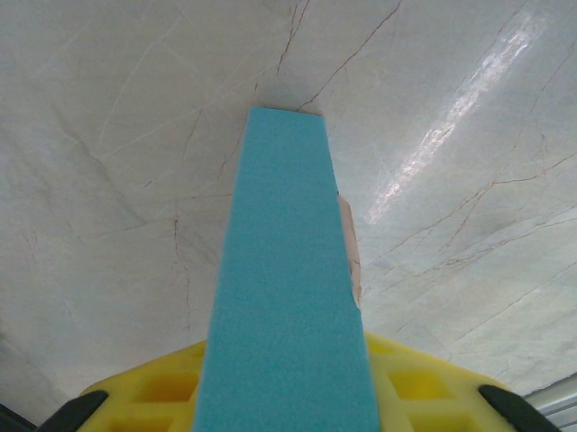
Judging by eye, pixel (525,184) is fourteen centimetres from the camera.
Of pixel (56,286) and pixel (552,244), nearest the camera position is pixel (552,244).
The estimated depth of pixel (32,31) from the camera is twelve centimetres.
The camera is separated from pixel (392,350) by eight centimetres.
The picture puts pixel (230,45) at a depth of twelve centimetres.
Pixel (501,228) is at a depth of sixteen centimetres.
The estimated distance from pixel (32,31) to pixel (56,286) is sixteen centimetres.
A straight line from pixel (525,184) to pixel (392,350) would be eleven centimetres long.
